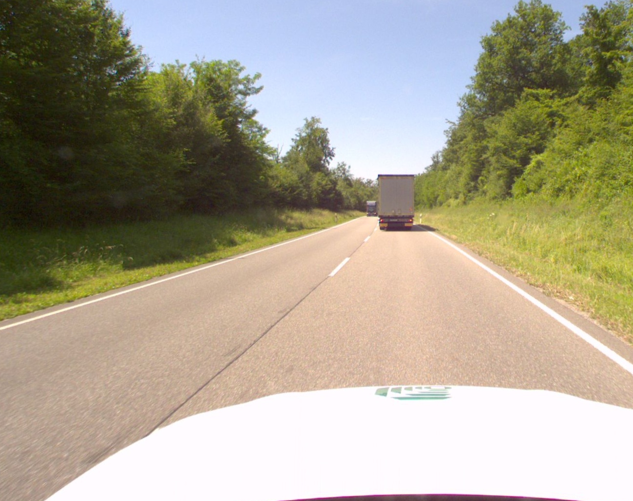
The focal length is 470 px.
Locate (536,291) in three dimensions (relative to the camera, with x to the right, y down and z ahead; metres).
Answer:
(4.02, 0.77, 8.10)

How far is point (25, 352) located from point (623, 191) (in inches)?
838

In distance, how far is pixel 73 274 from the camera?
42.5ft

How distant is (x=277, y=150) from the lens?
47.2 meters

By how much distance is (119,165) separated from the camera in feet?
75.3

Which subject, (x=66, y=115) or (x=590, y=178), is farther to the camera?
(x=590, y=178)

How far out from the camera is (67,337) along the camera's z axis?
22.5 ft

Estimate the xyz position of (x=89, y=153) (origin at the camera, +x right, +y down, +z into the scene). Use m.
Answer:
(-7.92, -3.54, 18.77)

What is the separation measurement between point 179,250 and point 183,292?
8427 millimetres

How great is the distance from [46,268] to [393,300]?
10.3 m

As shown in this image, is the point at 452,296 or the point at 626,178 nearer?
the point at 452,296

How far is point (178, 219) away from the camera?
89.5 ft

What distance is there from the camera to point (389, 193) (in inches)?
1258

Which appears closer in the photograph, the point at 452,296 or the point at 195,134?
the point at 452,296

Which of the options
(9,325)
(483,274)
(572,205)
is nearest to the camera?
(9,325)

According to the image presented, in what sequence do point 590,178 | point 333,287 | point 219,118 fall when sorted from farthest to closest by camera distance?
point 219,118, point 590,178, point 333,287

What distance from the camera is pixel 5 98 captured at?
683 inches

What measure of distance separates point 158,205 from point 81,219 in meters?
5.19

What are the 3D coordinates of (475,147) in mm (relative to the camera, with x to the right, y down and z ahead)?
(22522, -14169, 62611)

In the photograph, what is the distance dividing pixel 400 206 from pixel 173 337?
2693 centimetres

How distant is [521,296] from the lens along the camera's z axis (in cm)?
770

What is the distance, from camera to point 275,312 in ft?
24.8

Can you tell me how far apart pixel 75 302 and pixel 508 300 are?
25.0 ft
